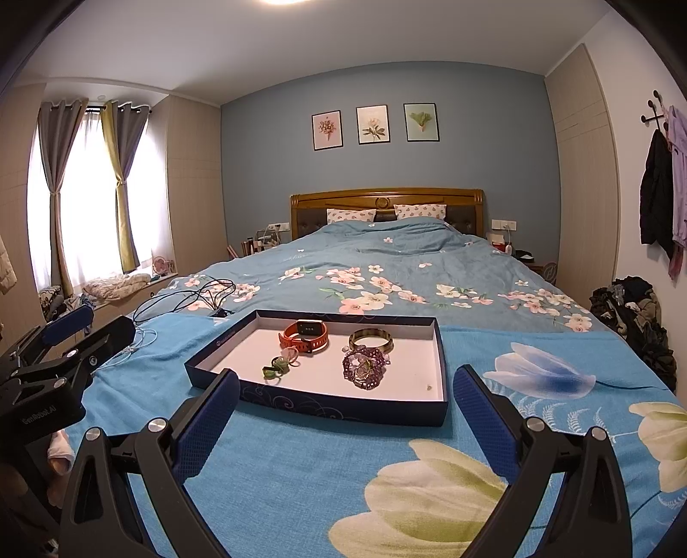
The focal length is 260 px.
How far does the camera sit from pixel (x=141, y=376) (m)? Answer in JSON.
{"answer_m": 0.29}
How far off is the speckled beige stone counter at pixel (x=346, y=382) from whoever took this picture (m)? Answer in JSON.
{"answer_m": null}
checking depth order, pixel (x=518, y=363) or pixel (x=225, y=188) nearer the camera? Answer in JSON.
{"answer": "pixel (x=518, y=363)"}
